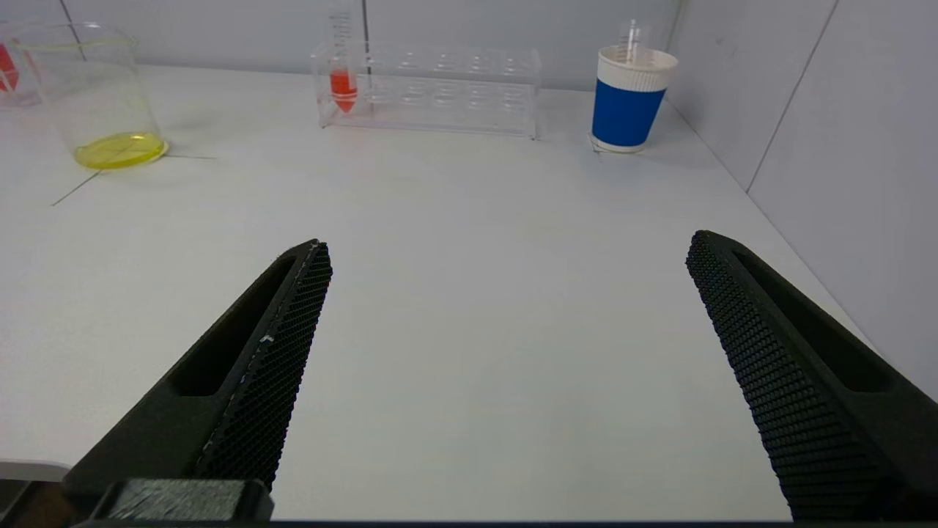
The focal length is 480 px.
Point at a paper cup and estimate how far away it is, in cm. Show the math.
Position in the image: (630, 83)
Edge pixels: (629, 152), (637, 62)
Size in pixels = √((637 - 629)² + (152 - 62)²) = 90 px
Physical size ≈ 8.9 cm
Depth = focal length · physical size / size in pixels = 480 · 8.9 / 90 = 47.5 cm
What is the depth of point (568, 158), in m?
0.486
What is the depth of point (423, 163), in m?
0.464
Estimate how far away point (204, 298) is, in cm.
30.3
